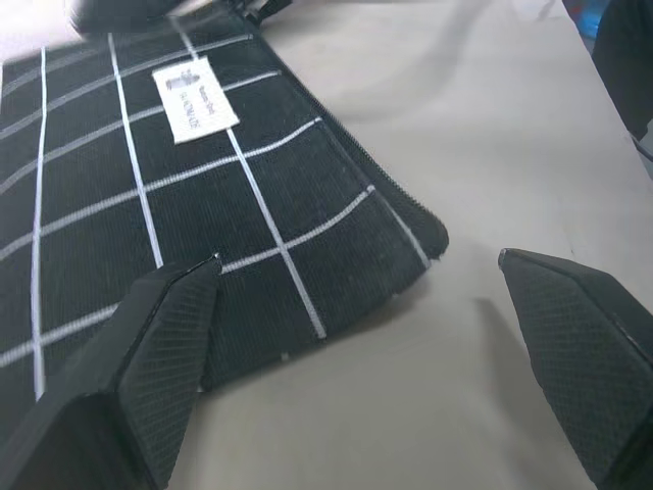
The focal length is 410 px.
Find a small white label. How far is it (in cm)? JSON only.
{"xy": [196, 104], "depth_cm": 14.4}
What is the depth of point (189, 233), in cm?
11.2
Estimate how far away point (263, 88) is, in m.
0.149
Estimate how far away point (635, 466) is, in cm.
6.3
